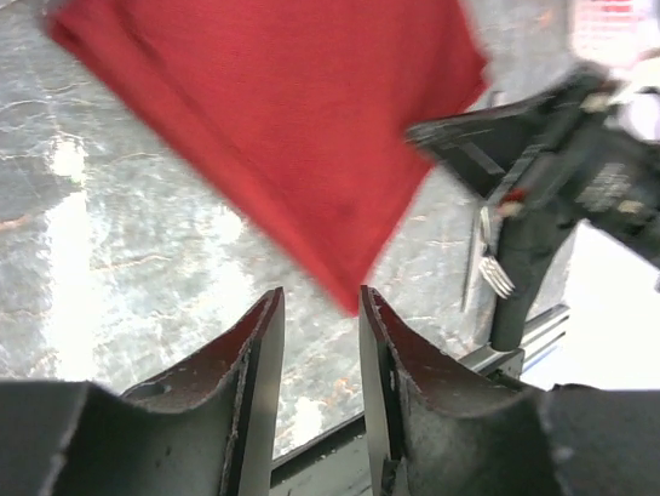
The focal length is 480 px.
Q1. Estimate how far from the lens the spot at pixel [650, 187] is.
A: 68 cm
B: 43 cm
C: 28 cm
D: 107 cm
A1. C

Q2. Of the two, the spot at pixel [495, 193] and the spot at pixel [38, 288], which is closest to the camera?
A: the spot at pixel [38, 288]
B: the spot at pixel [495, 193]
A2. A

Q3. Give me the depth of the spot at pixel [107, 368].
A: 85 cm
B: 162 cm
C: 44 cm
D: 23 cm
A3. D

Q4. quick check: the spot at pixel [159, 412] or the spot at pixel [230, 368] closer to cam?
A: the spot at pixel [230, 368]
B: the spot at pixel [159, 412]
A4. B

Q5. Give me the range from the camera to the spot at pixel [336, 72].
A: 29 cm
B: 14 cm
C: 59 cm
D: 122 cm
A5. A

